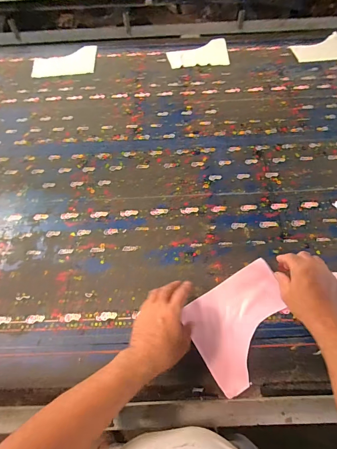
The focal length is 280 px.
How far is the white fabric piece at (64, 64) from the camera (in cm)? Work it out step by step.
Edge pixels: (32, 66), (95, 59)
Real size ~ 24.1 cm
Size in the image = sqrt((95 - 32)**2 + (66 - 59)**2) = 63 px
Depth = focal length * real size / size in the image = 280 * 24.1 / 63 = 107.1 cm
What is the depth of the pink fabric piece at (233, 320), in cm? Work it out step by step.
Edge pixels: (201, 357), (284, 303)
Real size ~ 20.0 cm
Size in the image = sqrt((284 - 201)**2 + (357 - 303)**2) = 99 px
Depth = focal length * real size / size in the image = 280 * 20.0 / 99 = 56.6 cm
